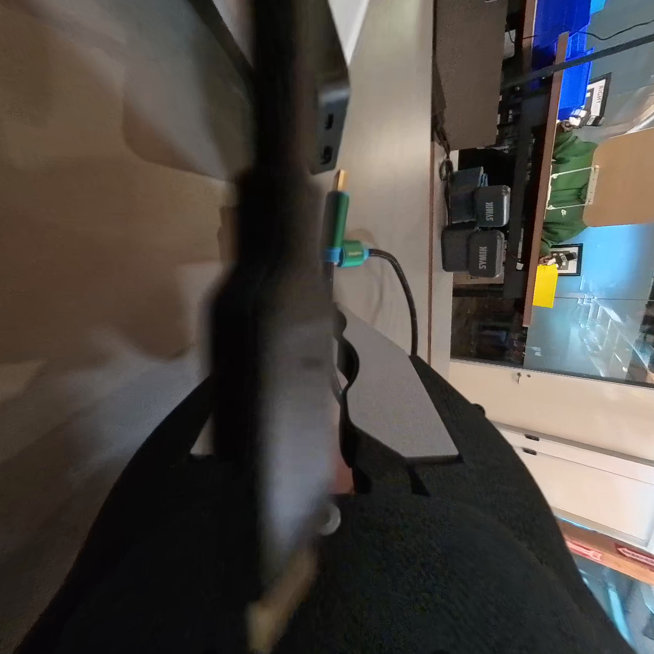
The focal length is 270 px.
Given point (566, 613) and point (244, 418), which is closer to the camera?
point (566, 613)

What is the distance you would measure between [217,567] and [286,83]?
0.149m

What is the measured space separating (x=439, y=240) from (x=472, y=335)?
387.5 centimetres

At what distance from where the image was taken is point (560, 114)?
138.9cm

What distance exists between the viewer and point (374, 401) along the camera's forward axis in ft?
0.256

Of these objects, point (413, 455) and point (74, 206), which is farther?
point (74, 206)

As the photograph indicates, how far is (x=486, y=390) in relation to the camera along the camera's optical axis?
3.946 meters

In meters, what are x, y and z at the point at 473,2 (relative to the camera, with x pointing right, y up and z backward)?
(0.204, 0.451, -0.381)

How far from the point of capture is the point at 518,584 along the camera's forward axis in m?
0.042

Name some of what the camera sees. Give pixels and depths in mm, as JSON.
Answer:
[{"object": "switch", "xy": [329, 130], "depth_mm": 115}, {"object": "stacked cases", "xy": [478, 233], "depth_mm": 412}, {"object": "green plugs", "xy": [339, 230], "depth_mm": 131}]

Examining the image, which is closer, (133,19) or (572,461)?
(133,19)

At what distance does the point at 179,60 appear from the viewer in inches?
4.26

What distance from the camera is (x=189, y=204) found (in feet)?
0.385

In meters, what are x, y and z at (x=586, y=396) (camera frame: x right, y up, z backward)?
(3.103, -0.839, -3.287)

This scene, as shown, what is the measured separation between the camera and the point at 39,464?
0.087m

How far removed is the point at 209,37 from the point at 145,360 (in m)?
0.138

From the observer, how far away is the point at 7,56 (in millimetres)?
74
